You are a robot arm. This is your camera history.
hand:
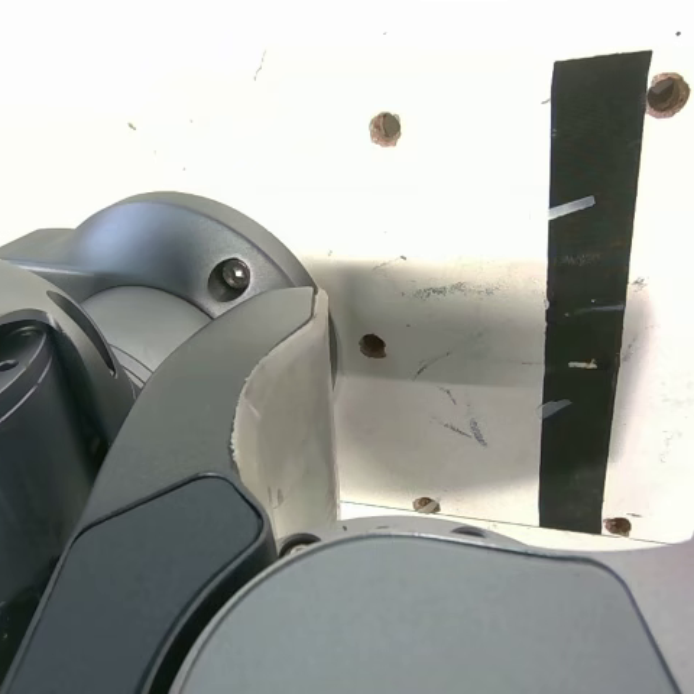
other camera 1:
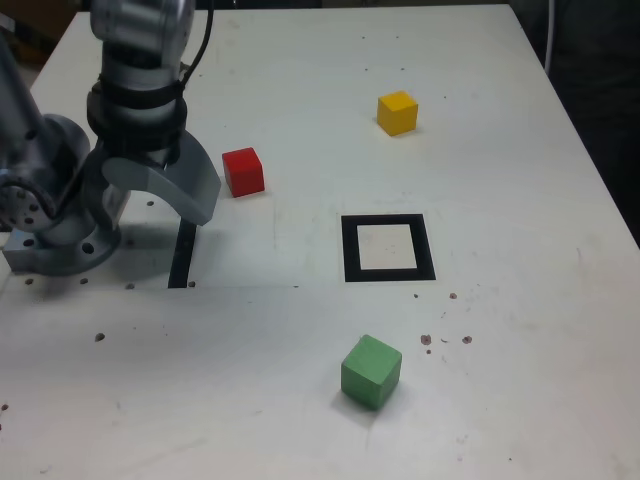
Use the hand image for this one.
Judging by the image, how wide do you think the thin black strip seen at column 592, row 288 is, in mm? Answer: ~20 mm
